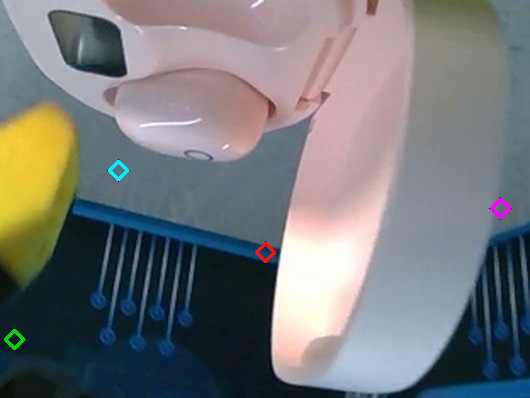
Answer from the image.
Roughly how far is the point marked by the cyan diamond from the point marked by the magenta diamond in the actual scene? 14.4 in
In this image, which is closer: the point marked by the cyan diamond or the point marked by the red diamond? That's the point marked by the cyan diamond.
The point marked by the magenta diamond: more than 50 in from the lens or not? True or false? false
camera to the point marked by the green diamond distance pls Maybe 27.7 in.
